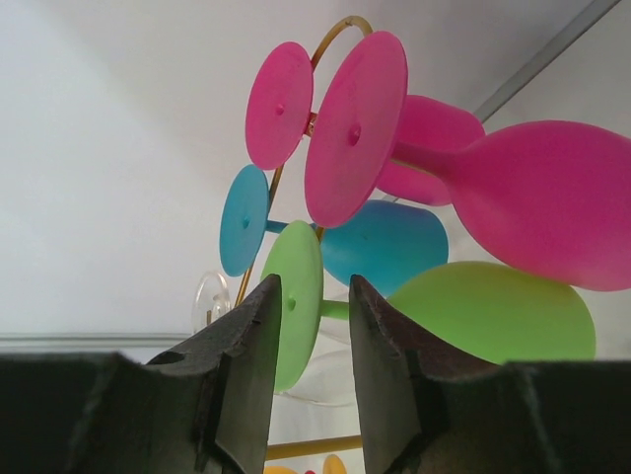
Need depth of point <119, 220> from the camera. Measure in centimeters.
It's about 59.6 centimeters away.
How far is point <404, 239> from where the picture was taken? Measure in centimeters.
Maybe 29.2 centimeters.
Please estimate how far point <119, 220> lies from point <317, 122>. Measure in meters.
Estimated: 0.520 meters.
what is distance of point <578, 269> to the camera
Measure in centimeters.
18.0 centimeters from the camera.
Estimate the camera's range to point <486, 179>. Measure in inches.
Estimated at 6.5 inches.
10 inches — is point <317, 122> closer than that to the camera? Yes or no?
Yes.
